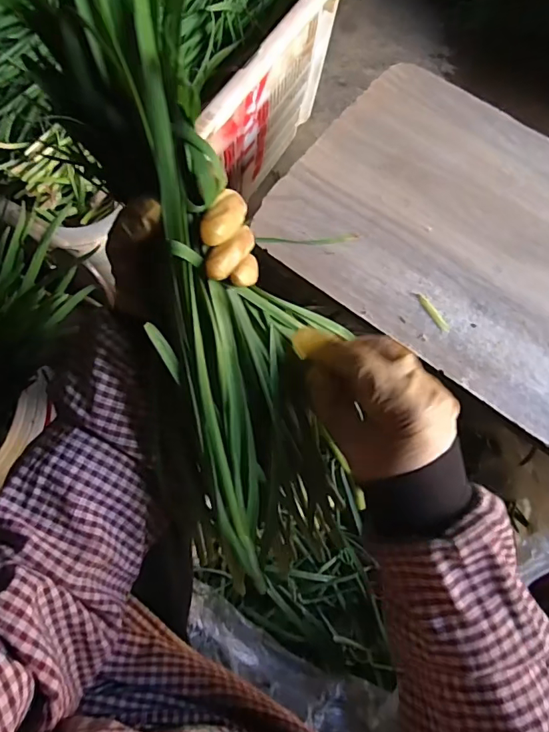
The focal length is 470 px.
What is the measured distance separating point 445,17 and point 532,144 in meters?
0.751

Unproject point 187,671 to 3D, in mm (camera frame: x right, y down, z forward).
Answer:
(-65, 225, 372)

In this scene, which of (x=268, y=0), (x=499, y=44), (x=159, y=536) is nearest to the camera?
(x=159, y=536)

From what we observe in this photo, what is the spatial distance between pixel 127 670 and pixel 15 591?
0.142m

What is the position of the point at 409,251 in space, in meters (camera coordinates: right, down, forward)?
(0.170, -0.146, 0.581)

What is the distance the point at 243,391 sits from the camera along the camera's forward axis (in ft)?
0.993

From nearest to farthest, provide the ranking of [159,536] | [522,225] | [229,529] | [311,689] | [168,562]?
[229,529]
[159,536]
[168,562]
[311,689]
[522,225]

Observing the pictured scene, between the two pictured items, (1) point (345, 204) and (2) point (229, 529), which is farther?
(1) point (345, 204)

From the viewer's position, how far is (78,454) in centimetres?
30.8

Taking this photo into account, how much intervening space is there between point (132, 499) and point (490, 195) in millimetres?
571

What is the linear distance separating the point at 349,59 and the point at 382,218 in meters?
0.732

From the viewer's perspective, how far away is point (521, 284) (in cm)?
57.4

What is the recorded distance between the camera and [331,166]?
1.994 feet

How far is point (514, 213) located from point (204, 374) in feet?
1.700

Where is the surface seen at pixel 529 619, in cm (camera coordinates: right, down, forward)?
(14.0, 13.7, 27.4)

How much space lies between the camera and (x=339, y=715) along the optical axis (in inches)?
20.48

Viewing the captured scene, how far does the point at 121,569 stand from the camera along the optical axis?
32.7cm

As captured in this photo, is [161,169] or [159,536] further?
[159,536]

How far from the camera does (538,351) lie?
1.816 feet

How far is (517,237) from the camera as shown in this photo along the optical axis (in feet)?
1.940

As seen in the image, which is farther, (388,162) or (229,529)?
(388,162)

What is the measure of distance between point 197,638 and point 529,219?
0.643 m

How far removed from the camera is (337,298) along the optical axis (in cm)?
55.7
